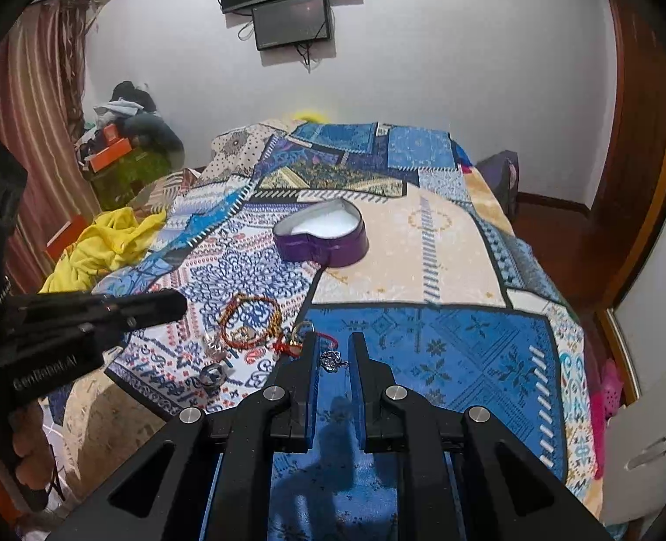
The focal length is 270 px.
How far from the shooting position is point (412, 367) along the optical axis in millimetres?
159

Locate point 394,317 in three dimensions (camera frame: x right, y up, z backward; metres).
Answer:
(0.045, -0.035, -0.194)

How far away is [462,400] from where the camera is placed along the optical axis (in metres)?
0.132

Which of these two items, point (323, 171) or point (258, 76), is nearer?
point (323, 171)

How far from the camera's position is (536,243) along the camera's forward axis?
120.7cm

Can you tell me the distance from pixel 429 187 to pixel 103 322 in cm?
65.0

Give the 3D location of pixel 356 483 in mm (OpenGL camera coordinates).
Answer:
(12, -107, -104)

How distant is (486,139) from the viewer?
1.255 meters

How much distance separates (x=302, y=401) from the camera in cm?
7.5

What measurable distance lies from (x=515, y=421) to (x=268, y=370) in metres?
0.168

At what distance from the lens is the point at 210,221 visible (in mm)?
371

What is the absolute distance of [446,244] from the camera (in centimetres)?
26.2

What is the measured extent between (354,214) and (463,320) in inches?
6.75

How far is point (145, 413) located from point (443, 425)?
0.186 m

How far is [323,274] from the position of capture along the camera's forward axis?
10.10 inches

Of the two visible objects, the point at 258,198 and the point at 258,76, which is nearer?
the point at 258,198

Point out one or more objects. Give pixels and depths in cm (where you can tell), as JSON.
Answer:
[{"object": "yellow cloth", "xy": [106, 244], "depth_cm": 51.6}, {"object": "red cord", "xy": [294, 346]}, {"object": "orange beaded bracelet", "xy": [249, 320]}, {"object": "small silver pendant", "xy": [331, 360], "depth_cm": 17.8}, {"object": "silver ring", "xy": [212, 373]}]

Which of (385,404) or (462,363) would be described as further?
(462,363)
